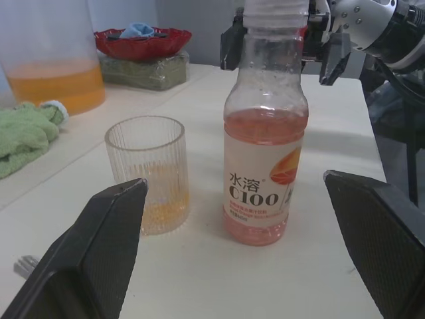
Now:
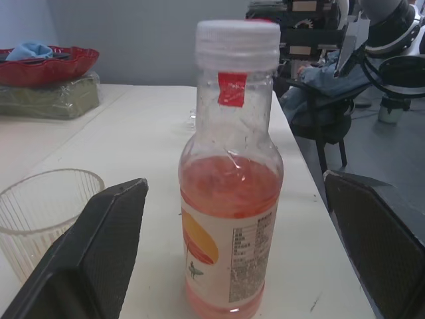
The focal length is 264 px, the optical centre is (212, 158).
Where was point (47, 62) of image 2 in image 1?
[150, 39]
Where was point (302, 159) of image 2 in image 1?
[375, 147]
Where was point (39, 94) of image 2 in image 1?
[140, 67]
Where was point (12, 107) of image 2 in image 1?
[119, 77]
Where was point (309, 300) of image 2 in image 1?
[349, 263]
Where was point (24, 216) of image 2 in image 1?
[125, 144]
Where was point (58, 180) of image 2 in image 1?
[151, 123]
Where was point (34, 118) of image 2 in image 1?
[133, 87]
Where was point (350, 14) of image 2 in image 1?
out of view
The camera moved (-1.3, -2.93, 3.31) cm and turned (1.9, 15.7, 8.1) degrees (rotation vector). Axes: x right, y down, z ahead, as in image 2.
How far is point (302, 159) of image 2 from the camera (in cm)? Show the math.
In image 1: (375, 147)
Lens distortion: small
With the camera's turn undone = (375, 147) rotated by (-1.9, -15.7, -8.1) degrees = (286, 141)
Shift in y = 141 - 159 = -18 px
Pixels from centre = 141 - 158 = -17 px
Depth = (focal length × move down - pixels from centre × move ahead) / shift = (264 × (-2.93) - (-17) × 3.31) / (-18) = (-773.52 - (-56.27)) / (-18) = -717.25 / (-18) = 39.8 cm
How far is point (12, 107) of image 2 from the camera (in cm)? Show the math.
In image 1: (119, 77)
Lens distortion: small
With the camera's turn undone = (119, 77) rotated by (-1.9, -15.7, -8.1) degrees = (16, 96)
Shift in y = 96 - 107 = -11 px
Pixels from centre = 96 - 158 = -62 px
Depth = (focal length × move down - pixels from centre × move ahead) / shift = (264 × (-2.93) - (-62) × 3.31) / (-11) = (-773.52 - (-205.22)) / (-11) = -568.3 / (-11) = 51.7 cm
